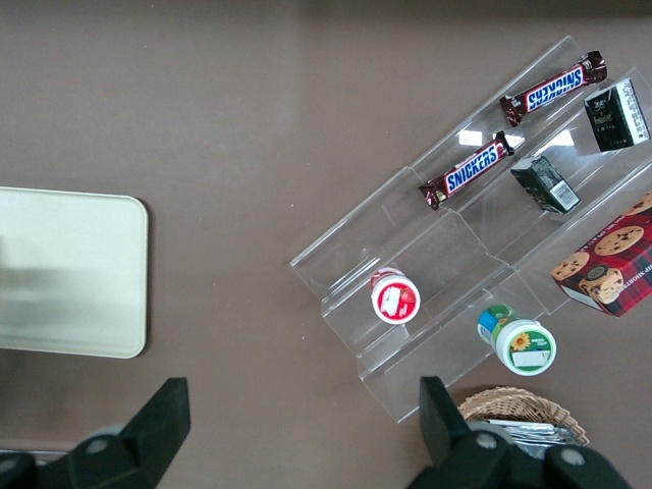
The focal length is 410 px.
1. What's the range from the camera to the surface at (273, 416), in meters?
0.638m.
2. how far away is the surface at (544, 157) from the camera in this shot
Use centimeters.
51.6cm.
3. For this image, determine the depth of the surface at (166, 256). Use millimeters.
613mm.
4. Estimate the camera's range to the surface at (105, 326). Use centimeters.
63.0cm.
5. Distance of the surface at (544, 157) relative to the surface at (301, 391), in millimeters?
480mm.
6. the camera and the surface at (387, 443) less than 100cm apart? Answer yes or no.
Yes.
